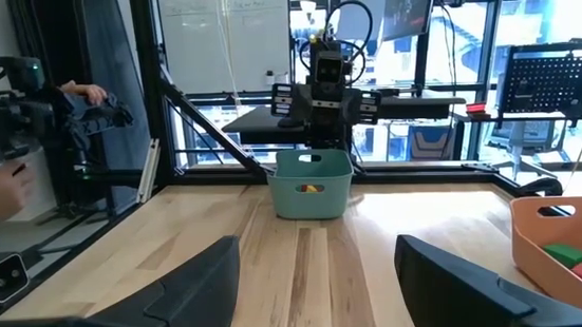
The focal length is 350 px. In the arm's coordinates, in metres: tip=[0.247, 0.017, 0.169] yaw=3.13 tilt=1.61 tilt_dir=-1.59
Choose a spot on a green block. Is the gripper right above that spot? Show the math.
Green block: at (570, 256)
Spot straight below the gripper: below the picture
Gap right in the picture ≈ 0.314 m
Gap up in the picture ≈ 0.255 m
Picture right, in the arm's axes = (cos(yaw), sin(yaw)) = (cos(3.13), sin(3.13)) = (-1.000, 0.012)
Picture up, in the arm's axes = (-sin(yaw), cos(yaw)) = (-0.012, -1.000)
Move = gap right × picture right + gap up × picture up = 0.314 × (-1.000, 0.012) + 0.255 × (-0.012, -1.000) = (-0.317, -0.251) m
Goal = tip + move = (0.247, 0.017) + (-0.317, -0.251) = (-0.070, -0.234) m
Distance to move = √((-0.317)² + (-0.251)²) = 0.404 m
Lined up (within 0.02 m)? 0.404 ≥ 0.02, so no
